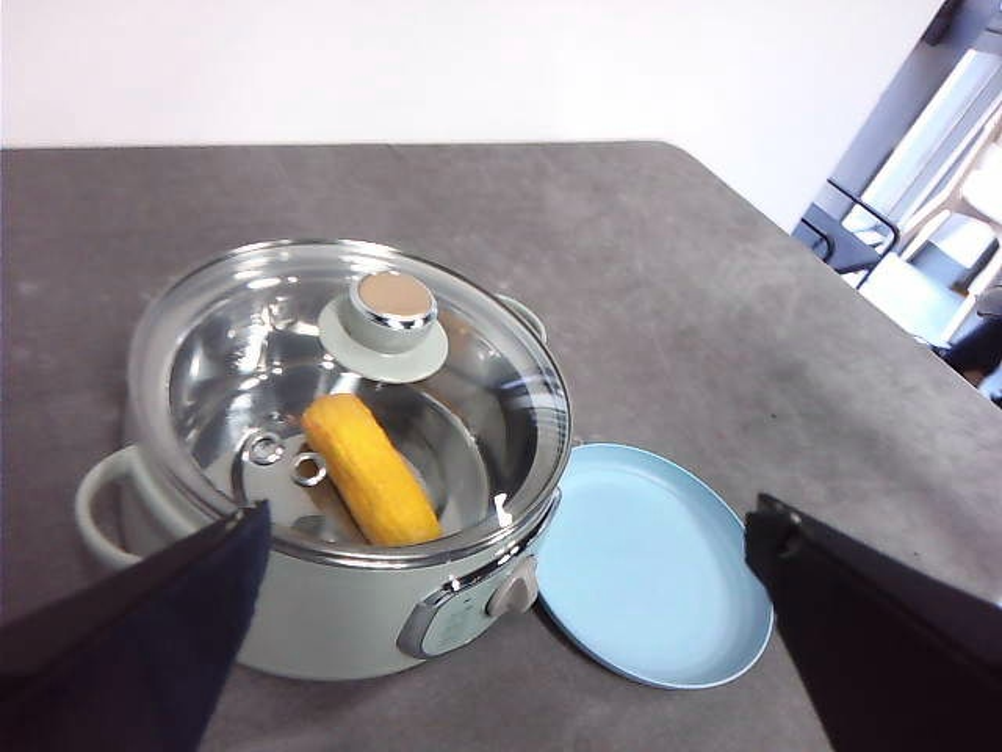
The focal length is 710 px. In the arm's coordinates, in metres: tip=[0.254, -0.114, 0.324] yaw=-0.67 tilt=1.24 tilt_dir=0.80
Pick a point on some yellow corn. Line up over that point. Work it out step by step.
Yellow corn: at (370, 469)
Going straight down, the gripper lands: below the picture
Offset right in the picture ≈ -0.022 m
Offset up in the picture ≈ 0.199 m
Picture right, in the arm's axes = (cos(yaw), sin(yaw)) = (cos(-0.67), sin(-0.67)) = (0.784, -0.621)
Picture up, in the arm's axes = (-sin(yaw), cos(yaw)) = (0.621, 0.784)
Move = offset right × picture right + offset up × picture up = -0.022 × (0.784, -0.621) + 0.199 × (0.621, 0.784) = (0.106, 0.170) m
Target = tip + move = (0.254, -0.114) + (0.106, 0.170) = (0.360, 0.056) m
Length of the move = √(0.106² + 0.170²) = 0.200 m
Lined up before the move (within 0.02 m)? 0.200 ≥ 0.02, so no
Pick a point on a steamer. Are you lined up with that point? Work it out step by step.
Steamer: at (327, 472)
Going straight down, the gripper lands: below the picture
Offset right in the picture ≈ -0.046 m
Offset up in the picture ≈ 0.212 m
Picture right, in the arm's axes = (cos(yaw), sin(yaw)) = (cos(-0.67), sin(-0.67)) = (0.784, -0.621)
Picture up, in the arm's axes = (-sin(yaw), cos(yaw)) = (0.621, 0.784)
Move = offset right × picture right + offset up × picture up = -0.046 × (0.784, -0.621) + 0.212 × (0.621, 0.784) = (0.096, 0.195) m
Target = tip + move = (0.254, -0.114) + (0.096, 0.195) = (0.350, 0.081) m
Length of the move = √(0.096² + 0.195²) = 0.217 m
Lined up (within 0.02 m)? 0.217 ≥ 0.02, so no
